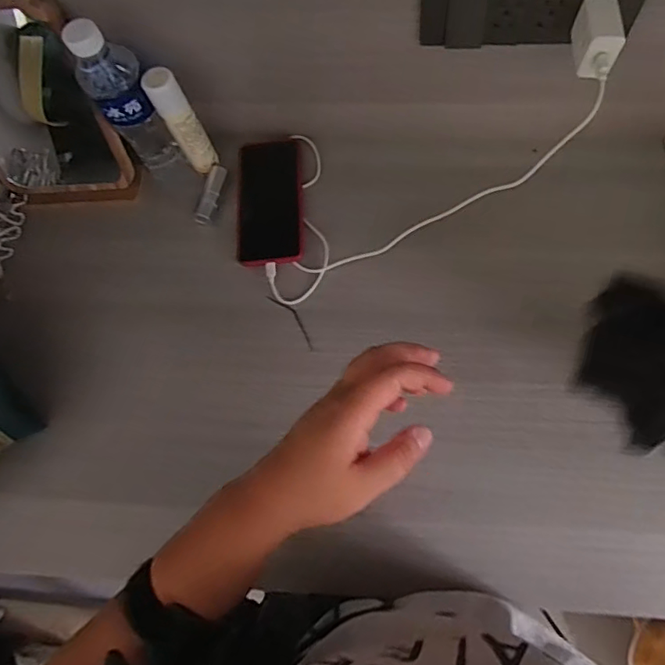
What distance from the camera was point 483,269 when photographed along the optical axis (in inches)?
22.94

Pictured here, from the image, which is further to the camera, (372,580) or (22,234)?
(22,234)

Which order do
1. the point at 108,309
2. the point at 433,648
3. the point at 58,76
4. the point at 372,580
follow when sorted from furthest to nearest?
the point at 58,76 > the point at 108,309 > the point at 372,580 > the point at 433,648

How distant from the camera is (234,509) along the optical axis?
369mm

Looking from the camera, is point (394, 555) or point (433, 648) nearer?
point (433, 648)

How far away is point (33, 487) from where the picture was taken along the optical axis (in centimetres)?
58.0

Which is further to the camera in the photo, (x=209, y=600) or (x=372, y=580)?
(x=372, y=580)

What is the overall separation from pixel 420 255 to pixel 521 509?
27.2 centimetres

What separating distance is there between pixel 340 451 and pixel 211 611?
12.4 centimetres

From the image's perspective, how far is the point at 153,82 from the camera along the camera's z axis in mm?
519

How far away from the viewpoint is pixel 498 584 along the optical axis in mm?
556

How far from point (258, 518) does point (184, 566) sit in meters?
0.050

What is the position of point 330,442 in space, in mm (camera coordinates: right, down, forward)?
(0, 66, 359)

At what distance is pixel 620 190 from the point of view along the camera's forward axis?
54.3 cm

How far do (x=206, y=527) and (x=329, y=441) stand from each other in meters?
0.092

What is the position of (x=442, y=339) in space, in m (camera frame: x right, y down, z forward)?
(0.119, 0.004, 0.588)

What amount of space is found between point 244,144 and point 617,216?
0.439 m

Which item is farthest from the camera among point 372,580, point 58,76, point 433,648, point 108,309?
point 58,76

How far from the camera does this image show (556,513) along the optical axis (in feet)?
1.836

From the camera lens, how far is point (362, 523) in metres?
0.552

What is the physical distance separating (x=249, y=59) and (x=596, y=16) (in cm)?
39.6

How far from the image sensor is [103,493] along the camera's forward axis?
0.583m

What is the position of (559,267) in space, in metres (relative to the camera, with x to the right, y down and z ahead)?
(0.244, -0.071, 0.574)
